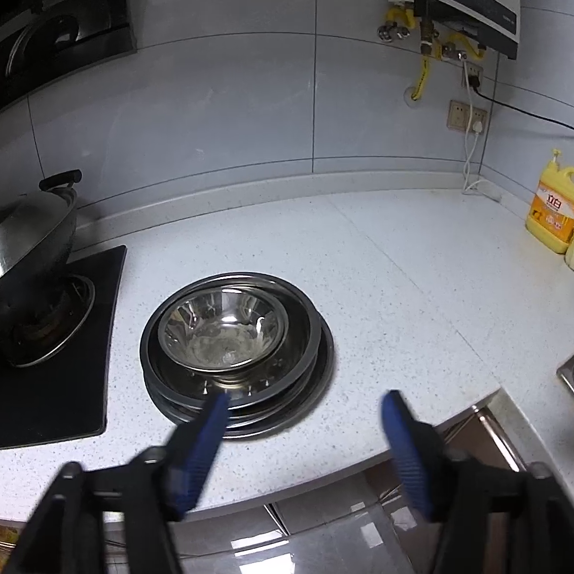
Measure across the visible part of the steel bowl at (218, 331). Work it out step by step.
Real size ≈ 13.3 cm
Edges: (158, 339), (288, 321)
Size in the image = √((288 - 158)² + (339 - 321)²) = 131 px
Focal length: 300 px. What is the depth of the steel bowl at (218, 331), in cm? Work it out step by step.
Depth = focal length × real size / size in the image = 300 × 13.3 / 131 = 30.5 cm
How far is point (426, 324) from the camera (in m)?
0.374
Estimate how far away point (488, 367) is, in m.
0.323
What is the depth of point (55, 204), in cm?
30.2
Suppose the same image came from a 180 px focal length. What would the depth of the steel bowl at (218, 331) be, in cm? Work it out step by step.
Depth = focal length × real size / size in the image = 180 × 13.3 / 131 = 18.3 cm
